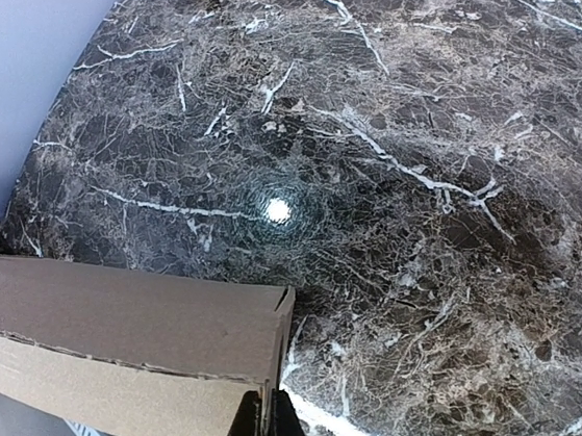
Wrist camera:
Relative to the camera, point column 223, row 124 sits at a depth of 382 mm.
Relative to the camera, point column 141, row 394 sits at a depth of 112 mm.
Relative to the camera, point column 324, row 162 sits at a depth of 329 mm.
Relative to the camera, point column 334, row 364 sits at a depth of 281 mm.
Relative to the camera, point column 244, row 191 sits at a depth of 351 mm.
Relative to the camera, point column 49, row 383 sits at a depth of 118 mm.
